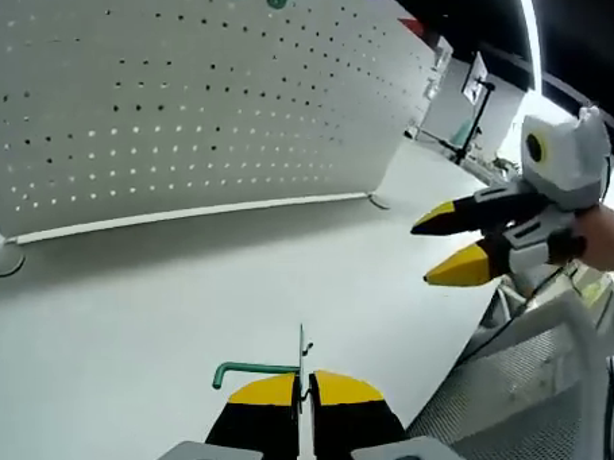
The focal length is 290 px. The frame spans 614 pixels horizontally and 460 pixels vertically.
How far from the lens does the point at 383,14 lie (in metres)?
0.346

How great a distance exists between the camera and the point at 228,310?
0.274 metres

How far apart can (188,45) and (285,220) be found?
0.294m

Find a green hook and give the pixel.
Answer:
(246, 367)

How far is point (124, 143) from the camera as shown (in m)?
0.259

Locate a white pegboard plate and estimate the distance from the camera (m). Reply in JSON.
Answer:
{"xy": [189, 82], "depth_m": 0.266}

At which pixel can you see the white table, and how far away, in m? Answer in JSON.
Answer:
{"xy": [135, 327], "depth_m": 0.217}

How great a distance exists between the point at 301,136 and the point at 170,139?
0.199 metres

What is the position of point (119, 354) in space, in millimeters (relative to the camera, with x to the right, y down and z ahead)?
(-161, 105, 189)

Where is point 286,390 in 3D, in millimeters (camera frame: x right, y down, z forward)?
(-7, 56, 89)

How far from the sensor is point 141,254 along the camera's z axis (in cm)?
29.0

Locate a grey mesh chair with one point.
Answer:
[539, 405]

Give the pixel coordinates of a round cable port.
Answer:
(8, 262)

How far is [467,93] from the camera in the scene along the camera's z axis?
1.695 meters

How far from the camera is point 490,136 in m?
4.325

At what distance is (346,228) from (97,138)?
401 millimetres

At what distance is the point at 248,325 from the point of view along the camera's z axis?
0.879ft

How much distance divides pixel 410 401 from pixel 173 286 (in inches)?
10.89

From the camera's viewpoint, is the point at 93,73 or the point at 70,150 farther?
the point at 70,150

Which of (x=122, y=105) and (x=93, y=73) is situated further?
(x=122, y=105)

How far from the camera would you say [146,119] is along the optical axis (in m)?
0.260

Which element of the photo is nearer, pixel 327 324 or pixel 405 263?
pixel 327 324
